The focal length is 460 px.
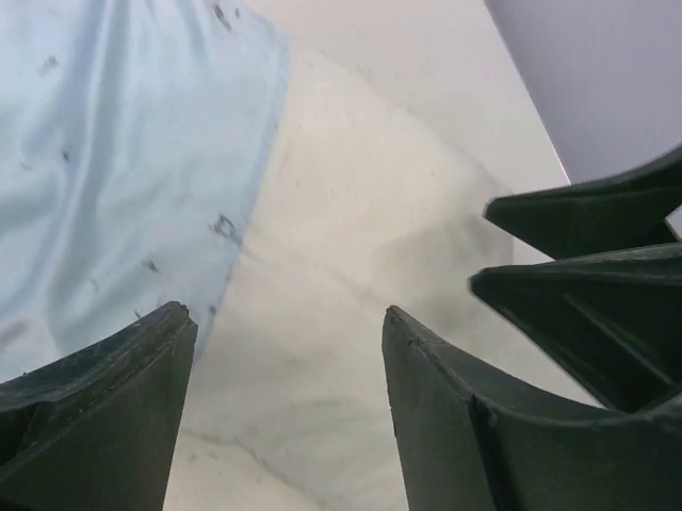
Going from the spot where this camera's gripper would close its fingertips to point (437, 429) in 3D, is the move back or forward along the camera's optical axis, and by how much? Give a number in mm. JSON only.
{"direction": "back", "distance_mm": 61}

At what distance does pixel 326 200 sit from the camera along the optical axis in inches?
10.65

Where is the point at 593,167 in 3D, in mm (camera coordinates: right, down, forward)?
(362, -127, 699)

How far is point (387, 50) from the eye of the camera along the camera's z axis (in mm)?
572

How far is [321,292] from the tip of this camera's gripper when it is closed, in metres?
0.11

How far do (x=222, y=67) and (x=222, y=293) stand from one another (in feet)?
0.41

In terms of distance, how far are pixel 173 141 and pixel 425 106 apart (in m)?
0.41

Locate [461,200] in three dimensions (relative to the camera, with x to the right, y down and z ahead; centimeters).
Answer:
(7.9, -3.6, 31.7)

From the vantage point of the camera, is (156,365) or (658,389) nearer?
(156,365)

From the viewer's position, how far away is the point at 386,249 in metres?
0.28

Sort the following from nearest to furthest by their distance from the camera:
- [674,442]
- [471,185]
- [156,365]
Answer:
[674,442] < [156,365] < [471,185]

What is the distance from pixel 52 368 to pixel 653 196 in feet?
0.90

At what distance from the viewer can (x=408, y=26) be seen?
60.2 cm

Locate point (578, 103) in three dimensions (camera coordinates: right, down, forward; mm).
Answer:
(337, -217, 691)

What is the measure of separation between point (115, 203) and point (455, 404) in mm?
196

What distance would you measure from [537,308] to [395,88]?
431 millimetres

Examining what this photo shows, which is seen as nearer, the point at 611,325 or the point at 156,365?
the point at 156,365

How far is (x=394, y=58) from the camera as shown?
575mm

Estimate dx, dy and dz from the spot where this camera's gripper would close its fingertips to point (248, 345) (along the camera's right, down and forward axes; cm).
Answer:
(-3.1, 3.0, 9.8)

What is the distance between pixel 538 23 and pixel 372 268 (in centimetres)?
61.6

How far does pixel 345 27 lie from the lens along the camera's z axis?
21.68 inches

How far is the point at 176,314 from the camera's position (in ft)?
0.42

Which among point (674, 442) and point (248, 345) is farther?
point (248, 345)

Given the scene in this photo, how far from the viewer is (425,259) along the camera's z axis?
295 millimetres

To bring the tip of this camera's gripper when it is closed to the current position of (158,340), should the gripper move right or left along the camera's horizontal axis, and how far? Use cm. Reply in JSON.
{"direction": "left", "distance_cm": 2.6}

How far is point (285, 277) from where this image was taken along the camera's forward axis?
9.87 inches

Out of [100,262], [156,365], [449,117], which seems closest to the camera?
[156,365]
